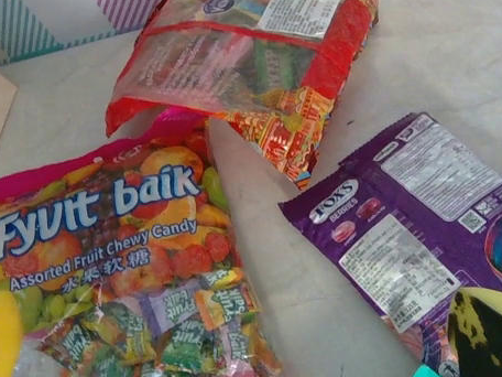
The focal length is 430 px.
Panning a tight window horizontally from the candy at (121, 269) toward the purple packet at (440, 214): is that a pan to the left or right?
A: right
B: left
A
Pick false or true: the candy at (121, 269) is to the right of the purple packet at (440, 214).
A: true
B: false
B
